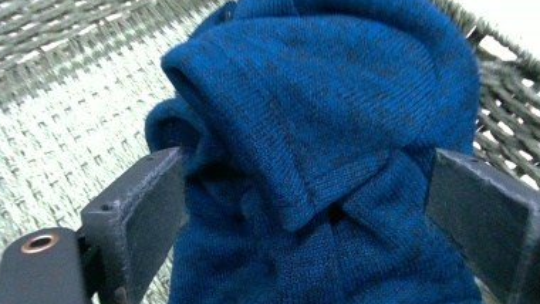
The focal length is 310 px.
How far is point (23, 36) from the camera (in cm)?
22.9
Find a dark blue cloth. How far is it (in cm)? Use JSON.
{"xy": [323, 71], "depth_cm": 11.2}
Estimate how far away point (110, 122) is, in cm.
22.1
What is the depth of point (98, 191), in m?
0.200
